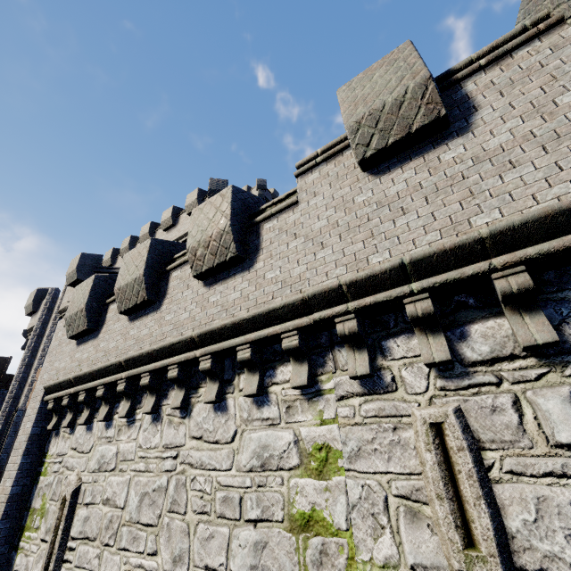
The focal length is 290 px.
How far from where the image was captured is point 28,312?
2080 centimetres

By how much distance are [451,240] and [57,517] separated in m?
10.3

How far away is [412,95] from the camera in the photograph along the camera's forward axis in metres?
4.27

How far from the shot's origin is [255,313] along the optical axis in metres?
5.04

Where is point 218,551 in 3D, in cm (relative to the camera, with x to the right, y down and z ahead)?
(-103, 407, 436)

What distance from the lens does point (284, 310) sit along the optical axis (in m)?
4.78

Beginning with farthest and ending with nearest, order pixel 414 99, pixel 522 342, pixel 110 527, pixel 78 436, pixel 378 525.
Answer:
1. pixel 78 436
2. pixel 110 527
3. pixel 414 99
4. pixel 378 525
5. pixel 522 342

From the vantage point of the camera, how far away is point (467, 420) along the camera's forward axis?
10.6 ft

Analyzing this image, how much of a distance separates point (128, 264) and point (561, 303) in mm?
8796

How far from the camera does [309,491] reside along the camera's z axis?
3.94m

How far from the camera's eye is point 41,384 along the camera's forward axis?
959cm

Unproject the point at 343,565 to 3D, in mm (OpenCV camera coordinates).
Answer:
(687, 3339, 3408)

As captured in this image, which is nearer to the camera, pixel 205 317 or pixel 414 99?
pixel 414 99

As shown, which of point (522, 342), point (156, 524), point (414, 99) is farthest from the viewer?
point (156, 524)

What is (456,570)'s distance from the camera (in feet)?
9.05

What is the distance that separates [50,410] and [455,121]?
12624mm

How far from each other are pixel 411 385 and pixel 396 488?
119cm

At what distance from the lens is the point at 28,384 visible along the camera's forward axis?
15805 millimetres

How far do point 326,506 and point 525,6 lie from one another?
8.06 meters

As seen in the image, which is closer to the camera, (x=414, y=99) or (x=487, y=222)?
(x=487, y=222)

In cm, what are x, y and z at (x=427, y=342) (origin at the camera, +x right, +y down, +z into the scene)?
(182, 72, 364)

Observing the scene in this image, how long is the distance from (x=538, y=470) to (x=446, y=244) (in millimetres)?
2473

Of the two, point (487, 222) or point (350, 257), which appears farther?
point (350, 257)
